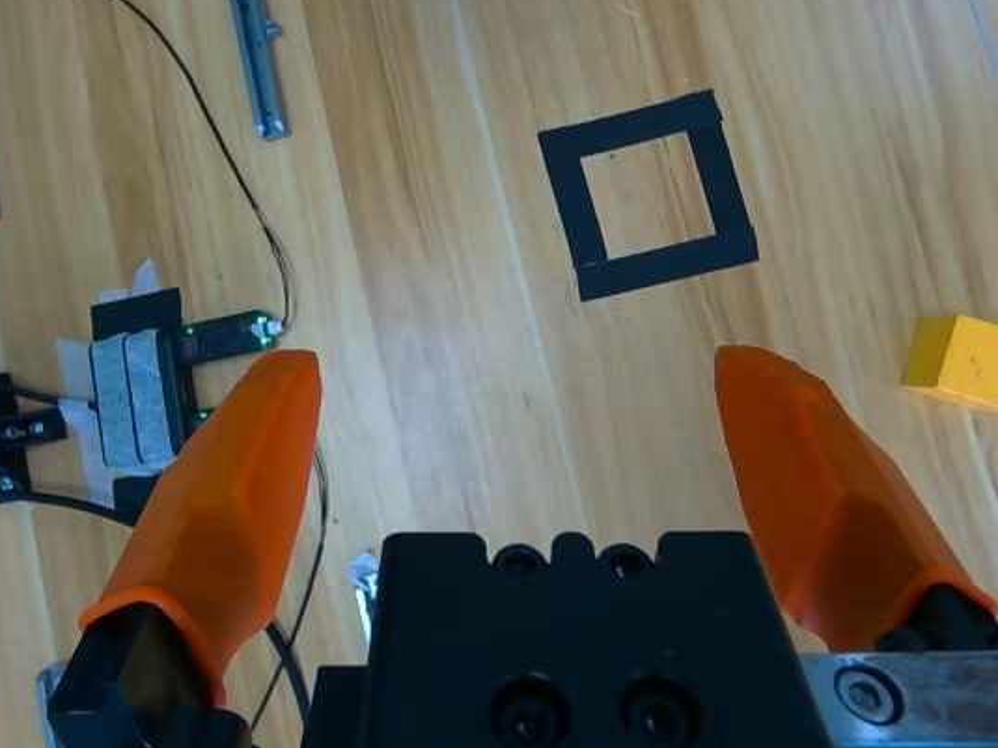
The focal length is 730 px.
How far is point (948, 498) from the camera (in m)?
0.39
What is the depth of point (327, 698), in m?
0.08
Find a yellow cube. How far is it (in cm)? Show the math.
Position in the image: (969, 362)
Endpoints: (958, 402), (981, 321)
Size in pixels = sqrt((981 - 958)**2 + (402 - 321)**2) = 84 px
Actual size ~ 4.2 cm
Depth = focal length * actual size / size in pixels = 730 * 4.2 / 84 = 36.5 cm
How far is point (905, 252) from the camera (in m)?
0.40
